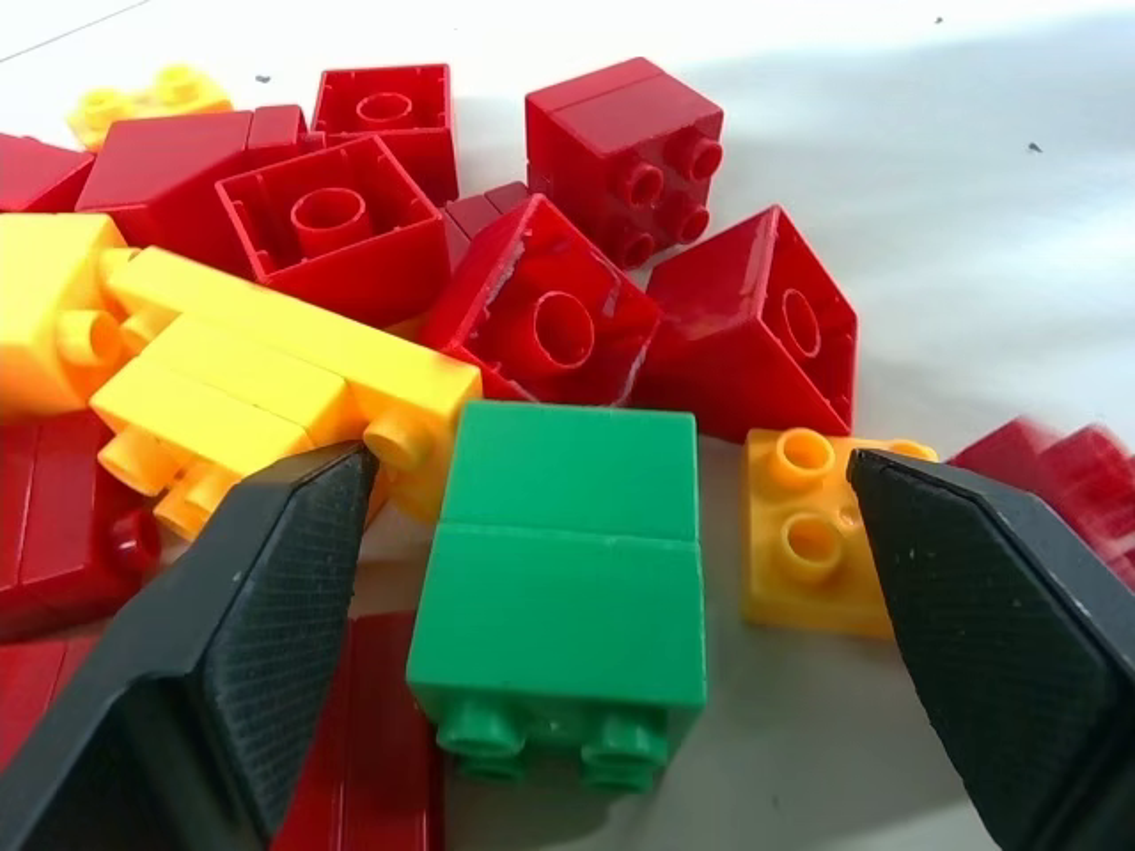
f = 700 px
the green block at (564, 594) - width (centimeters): 3.3
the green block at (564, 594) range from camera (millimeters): 81
